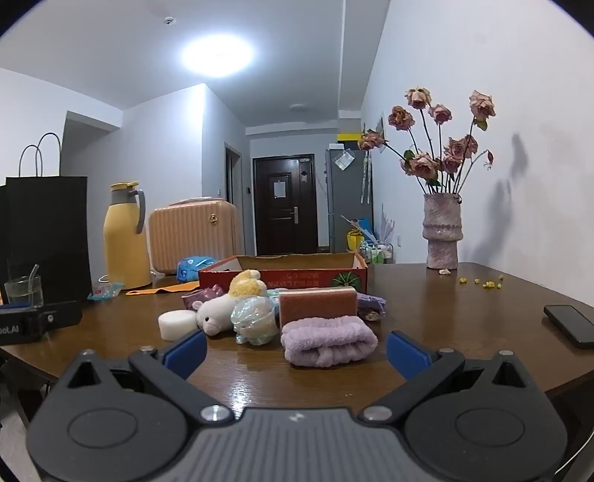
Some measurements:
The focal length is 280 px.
(1) Point to a white foam disc. If something is missing from the image, reply can't see it.
Solution: (176, 324)
(2) Give a pixel on an orange-brown sponge, and its distance along the optical axis in cm. If something is missing from the image, reply can't see it.
Solution: (317, 304), 33.7 centimetres
(3) Tell me the distance from the camera to the white plush lamb located at (217, 311). If something is missing from the image, reply can't see it.
Solution: Approximately 38.1 centimetres.
(4) So how far away from us is the surface at (242, 366) in this picture?
Solution: Roughly 30.1 centimetres.
(5) Find the red cardboard box and give the pixel. If something is missing from the image, reply can't see it.
Solution: (297, 276)
(6) Identify whichever of the surface at (73, 164) and the surface at (296, 336) lies farther from the camera.
Solution: The surface at (73, 164) is deeper.
